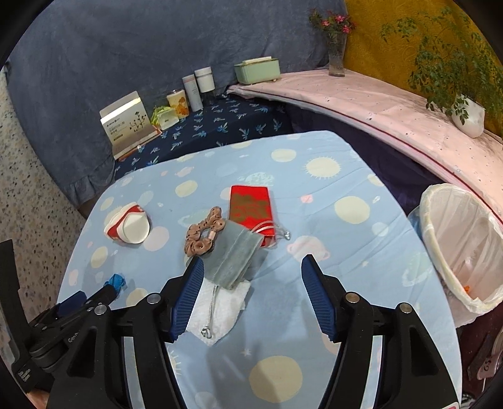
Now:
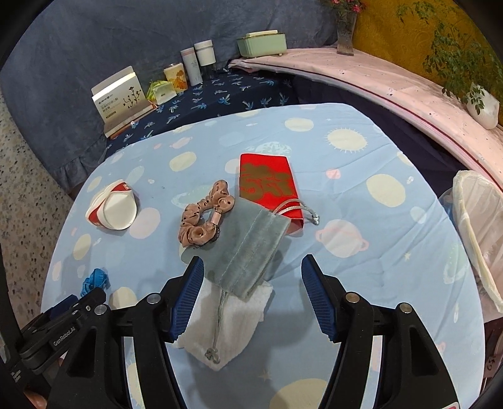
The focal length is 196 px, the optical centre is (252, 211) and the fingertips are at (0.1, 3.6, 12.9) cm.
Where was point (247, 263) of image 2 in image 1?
[231, 266]
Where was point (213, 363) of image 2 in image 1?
[207, 339]
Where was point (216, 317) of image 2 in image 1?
[210, 304]
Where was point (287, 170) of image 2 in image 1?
[266, 199]
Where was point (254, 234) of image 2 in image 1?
[237, 246]
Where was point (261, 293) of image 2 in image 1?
[242, 287]
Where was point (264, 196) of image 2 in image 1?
[246, 219]
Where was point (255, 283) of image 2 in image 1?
[236, 279]
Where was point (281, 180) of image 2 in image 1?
[260, 206]
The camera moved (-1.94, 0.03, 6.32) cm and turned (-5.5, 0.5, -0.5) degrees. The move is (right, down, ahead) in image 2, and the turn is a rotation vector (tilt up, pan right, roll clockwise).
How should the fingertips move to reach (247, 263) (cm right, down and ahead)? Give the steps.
Same point in image 1: (231, 266)
Lens distortion: too large to triangulate
Estimated depth ≈ 13.1 cm
Right of the camera = (x − centre x) × depth ÷ focal length = (247 − 252) × 13.1 ÷ 196 = -0.3 cm
Down from the camera = (y − centre y) × depth ÷ focal length = (263 − 211) × 13.1 ÷ 196 = 3.5 cm
From the fingertips = (right, down, depth) − fingertips = (-0.3, 3.5, 13.1) − (0.1, 3.6, 12.9) = (-0.4, -0.1, 0.2) cm
Is that point where the fingertips would close? yes
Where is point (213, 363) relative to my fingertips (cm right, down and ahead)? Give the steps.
Same point in image 1: (207, 339)
Lens distortion: too large to triangulate
Estimated depth ≈ 11.1 cm
Right of the camera ≈ -2.9 cm
Down from the camera ≈ 11.4 cm
From the fingertips = (right, down, depth) − fingertips = (-2.9, 11.4, 11.1) − (0.1, 3.6, 12.9) = (-3.0, 7.8, -1.8) cm
Is that point where the fingertips would close? no
